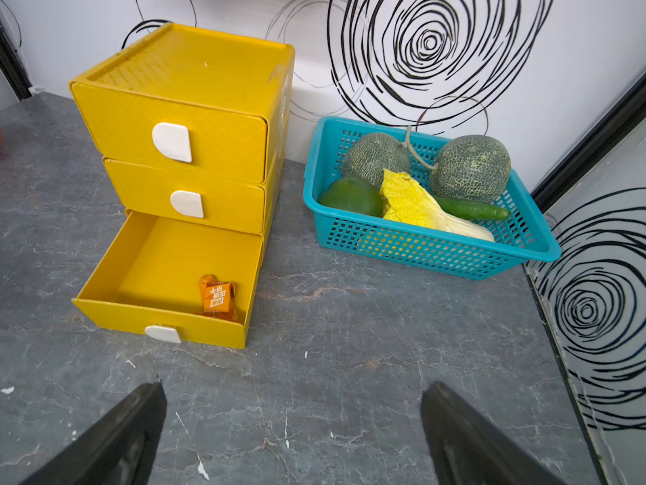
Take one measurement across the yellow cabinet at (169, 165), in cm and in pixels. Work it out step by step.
Physical size ≈ 37.3 cm
Edges: (145, 328), (190, 27)
Apparent size = √((190 - 145)² + (328 - 27)²) = 304 px
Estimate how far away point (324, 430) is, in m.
0.294
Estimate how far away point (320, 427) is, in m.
0.295
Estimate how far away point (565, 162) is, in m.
0.480
